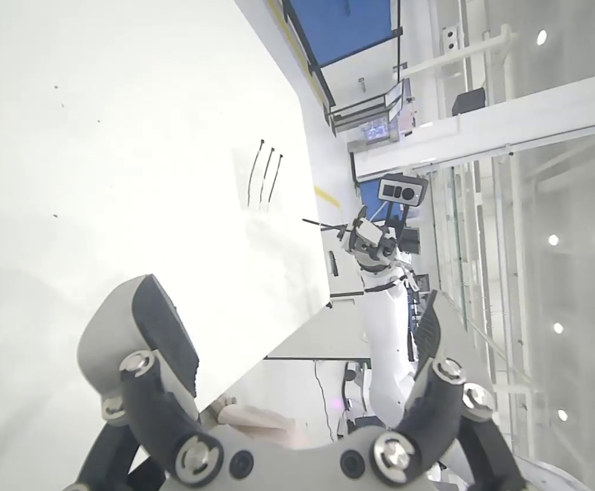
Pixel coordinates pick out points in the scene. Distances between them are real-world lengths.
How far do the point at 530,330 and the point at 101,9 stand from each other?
503.2 cm

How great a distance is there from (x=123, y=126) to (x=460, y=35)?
5.002m

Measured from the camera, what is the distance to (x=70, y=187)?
0.592ft

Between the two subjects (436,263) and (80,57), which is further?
(436,263)

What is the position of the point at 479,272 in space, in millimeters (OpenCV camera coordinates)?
(2791, 430, 3993)

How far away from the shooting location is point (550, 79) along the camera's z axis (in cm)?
320.6

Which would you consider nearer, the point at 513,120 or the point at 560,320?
the point at 513,120

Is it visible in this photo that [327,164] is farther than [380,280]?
Yes

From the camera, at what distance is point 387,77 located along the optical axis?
91.78 inches

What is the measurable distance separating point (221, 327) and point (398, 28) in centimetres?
246.3

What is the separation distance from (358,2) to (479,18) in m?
3.147

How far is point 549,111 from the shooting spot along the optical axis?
2.583 m

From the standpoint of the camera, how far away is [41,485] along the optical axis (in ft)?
0.457

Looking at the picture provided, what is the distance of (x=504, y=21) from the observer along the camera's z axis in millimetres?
3581

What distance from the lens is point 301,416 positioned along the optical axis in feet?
5.955

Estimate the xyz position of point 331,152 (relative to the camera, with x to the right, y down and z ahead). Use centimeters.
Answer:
(33.1, -87.0, 257.4)

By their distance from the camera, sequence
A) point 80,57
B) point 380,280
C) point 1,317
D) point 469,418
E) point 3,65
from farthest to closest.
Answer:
point 380,280 → point 80,57 → point 3,65 → point 1,317 → point 469,418

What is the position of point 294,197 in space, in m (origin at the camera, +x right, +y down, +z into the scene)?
(-0.007, -0.100, 0.573)

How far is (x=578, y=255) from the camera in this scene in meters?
3.196

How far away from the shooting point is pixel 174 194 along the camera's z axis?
272 millimetres

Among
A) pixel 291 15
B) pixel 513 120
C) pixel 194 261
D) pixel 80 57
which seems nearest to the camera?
pixel 80 57

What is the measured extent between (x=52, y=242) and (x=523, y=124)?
3.620 metres

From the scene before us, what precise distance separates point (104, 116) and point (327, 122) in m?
2.556
